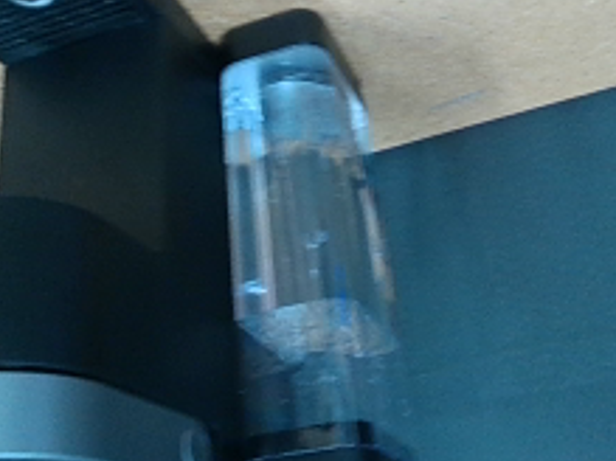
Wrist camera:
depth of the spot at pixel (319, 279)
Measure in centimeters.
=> About 50.1 centimeters.
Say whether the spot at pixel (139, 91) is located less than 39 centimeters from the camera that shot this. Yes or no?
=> No.
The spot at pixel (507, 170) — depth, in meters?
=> About 0.705 meters.
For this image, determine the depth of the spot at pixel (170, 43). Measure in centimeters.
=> About 52.6 centimeters.
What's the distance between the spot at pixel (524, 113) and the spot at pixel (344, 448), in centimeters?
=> About 37.1 centimeters.
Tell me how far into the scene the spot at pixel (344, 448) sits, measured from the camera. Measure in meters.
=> About 0.452 meters.
